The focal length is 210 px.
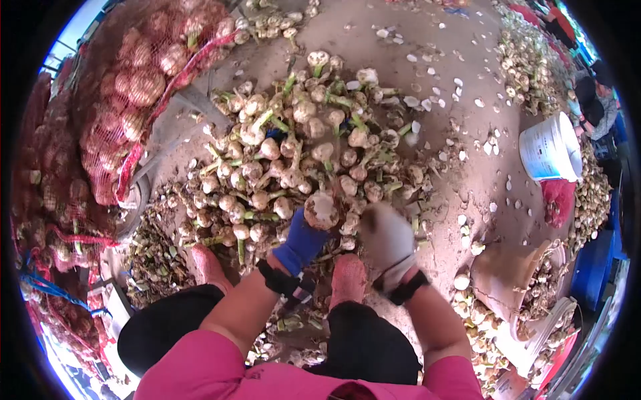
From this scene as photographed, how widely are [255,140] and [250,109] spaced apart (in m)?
0.08

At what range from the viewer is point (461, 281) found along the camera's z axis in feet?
1.65

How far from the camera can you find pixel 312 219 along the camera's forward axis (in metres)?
0.32

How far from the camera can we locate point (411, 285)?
0.972 feet

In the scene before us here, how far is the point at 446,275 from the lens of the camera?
1.773ft

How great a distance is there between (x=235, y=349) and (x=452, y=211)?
2.113 feet

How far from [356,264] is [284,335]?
33.4cm

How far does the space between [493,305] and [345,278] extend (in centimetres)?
43.8

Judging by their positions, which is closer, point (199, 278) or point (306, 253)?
point (306, 253)

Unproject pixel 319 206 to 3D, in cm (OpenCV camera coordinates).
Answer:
(-0.5, -0.3, 32.6)

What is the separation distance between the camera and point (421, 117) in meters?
0.54

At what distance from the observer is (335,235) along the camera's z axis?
0.57 metres

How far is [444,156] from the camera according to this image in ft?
1.77

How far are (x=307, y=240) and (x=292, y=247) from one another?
0.03 meters

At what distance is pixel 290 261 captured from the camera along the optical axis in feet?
1.07

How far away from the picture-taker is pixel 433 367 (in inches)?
8.28

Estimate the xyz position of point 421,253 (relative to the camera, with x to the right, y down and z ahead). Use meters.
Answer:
(0.293, 0.135, 0.547)

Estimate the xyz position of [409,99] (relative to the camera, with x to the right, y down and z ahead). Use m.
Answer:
(0.266, -0.333, 0.527)

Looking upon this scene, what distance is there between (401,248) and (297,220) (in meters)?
0.18
